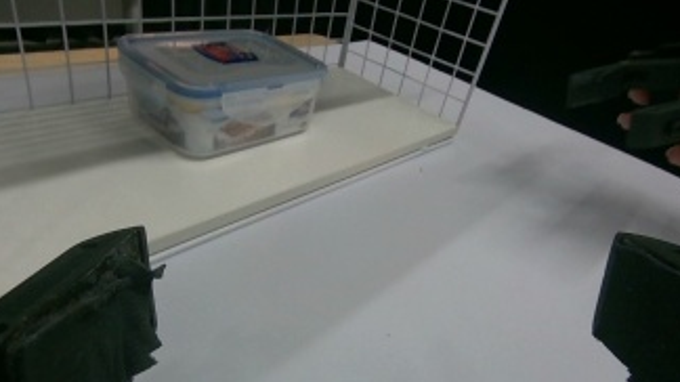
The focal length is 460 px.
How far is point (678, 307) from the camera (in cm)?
7.2
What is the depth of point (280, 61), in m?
0.319
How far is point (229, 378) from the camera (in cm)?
19.0
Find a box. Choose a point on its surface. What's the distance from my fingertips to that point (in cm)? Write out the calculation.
Where the fingertips would meet: pixel (370, 261), depth ≈ 11.4 cm
Box: pixel (221, 89), depth ≈ 26.4 cm
Forward = object depth - fingertip depth = 26.4 - 11.4 = 15.0 cm
Right of the fingertips ≈ -7.4 cm
Down from the fingertips ≈ -9.0 cm
Total distance = √(forward² + right² + down²) = √(15.0² + (-7.4)² + (-9.0)²) = 19.0 cm
